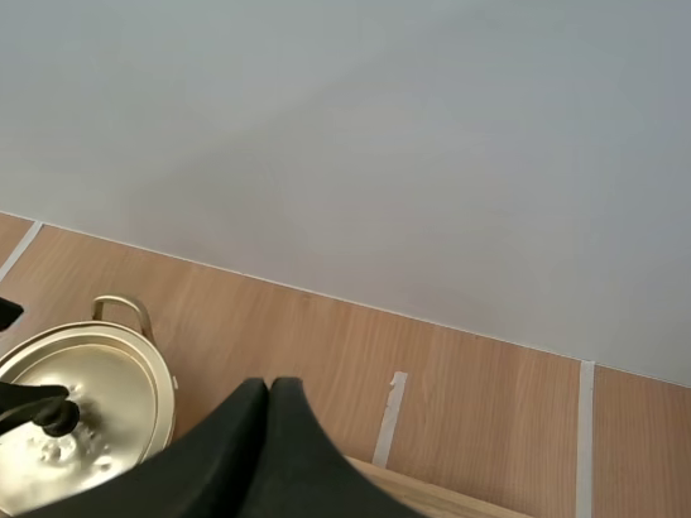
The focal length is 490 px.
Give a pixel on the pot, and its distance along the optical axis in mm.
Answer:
(110,368), 393 mm

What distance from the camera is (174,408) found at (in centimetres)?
37.0

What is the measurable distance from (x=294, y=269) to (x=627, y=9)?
1.111 ft

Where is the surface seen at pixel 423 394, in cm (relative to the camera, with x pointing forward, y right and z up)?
(44.5, 7.1, -12.4)

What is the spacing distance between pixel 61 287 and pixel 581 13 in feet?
1.727

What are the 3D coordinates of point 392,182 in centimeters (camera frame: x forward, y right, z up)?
(34.3, 3.2, 5.3)

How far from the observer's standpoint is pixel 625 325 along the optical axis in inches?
15.71

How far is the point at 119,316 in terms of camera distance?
494mm

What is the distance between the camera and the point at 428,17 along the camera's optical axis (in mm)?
241

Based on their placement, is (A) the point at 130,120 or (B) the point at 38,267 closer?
(A) the point at 130,120

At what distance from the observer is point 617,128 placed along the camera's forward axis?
262 millimetres

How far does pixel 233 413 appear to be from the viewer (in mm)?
93

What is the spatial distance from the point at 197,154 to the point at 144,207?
0.125m

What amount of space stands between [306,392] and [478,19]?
1.096 ft

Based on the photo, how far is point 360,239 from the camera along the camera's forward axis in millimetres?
408

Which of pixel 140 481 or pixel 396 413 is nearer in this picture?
pixel 140 481

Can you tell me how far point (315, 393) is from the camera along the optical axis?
0.448m

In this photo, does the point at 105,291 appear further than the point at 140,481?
Yes
